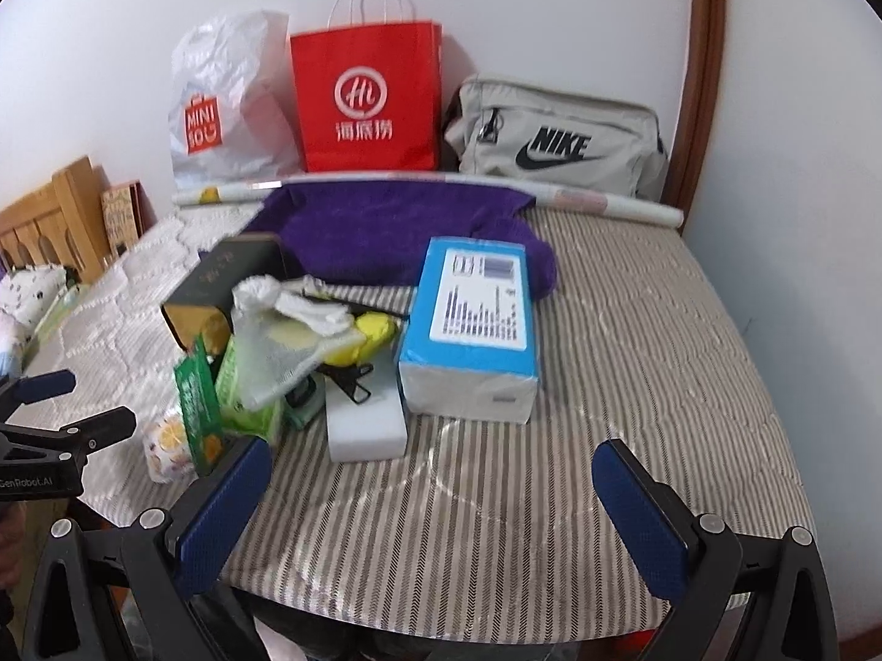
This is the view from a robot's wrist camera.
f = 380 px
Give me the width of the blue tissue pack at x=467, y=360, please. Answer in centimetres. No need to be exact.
About 9 cm.

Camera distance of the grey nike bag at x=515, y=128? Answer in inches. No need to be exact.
About 20 in.

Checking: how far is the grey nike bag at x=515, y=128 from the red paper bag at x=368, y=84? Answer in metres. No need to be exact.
About 0.24 m.

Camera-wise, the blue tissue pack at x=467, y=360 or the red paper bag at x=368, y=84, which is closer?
The blue tissue pack.

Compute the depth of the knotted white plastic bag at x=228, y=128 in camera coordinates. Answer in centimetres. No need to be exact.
About 48 cm.

